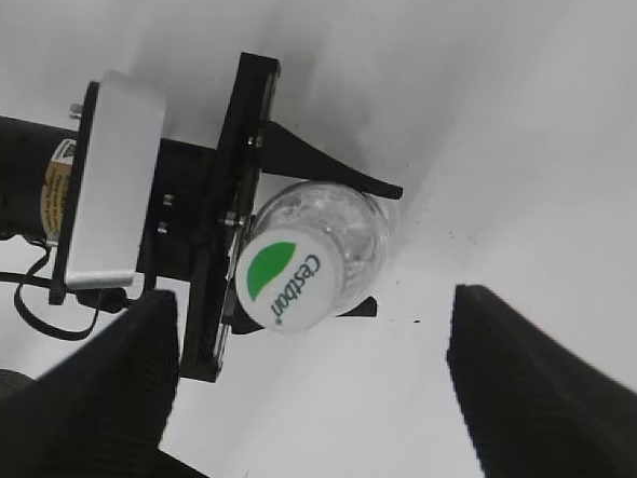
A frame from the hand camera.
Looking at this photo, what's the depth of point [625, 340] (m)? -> Roughly 0.309m
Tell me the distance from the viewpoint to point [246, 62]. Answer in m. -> Roughly 0.243m
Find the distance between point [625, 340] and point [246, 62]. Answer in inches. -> Roughly 10.3in
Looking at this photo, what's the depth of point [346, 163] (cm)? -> Roughly 32.1cm
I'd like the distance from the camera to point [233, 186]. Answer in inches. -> Roughly 9.8in
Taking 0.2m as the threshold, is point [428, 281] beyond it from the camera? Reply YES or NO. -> YES
